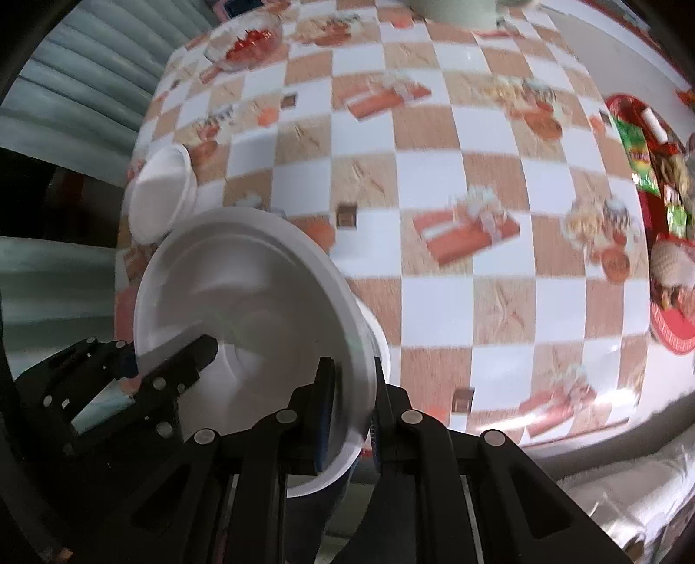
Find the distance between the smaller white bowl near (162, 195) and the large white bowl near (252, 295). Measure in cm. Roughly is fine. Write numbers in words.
twenty-nine centimetres
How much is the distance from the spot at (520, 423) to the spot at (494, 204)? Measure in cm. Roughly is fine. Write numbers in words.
twenty-one centimetres
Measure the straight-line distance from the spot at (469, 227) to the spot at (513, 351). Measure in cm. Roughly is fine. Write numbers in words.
twelve centimetres
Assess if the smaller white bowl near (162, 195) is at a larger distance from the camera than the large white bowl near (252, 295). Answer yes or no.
yes
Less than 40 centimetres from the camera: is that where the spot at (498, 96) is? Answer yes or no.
yes
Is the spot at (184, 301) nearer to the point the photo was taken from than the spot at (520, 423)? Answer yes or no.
yes
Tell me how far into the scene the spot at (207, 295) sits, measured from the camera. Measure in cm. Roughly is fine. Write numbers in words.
thirteen centimetres
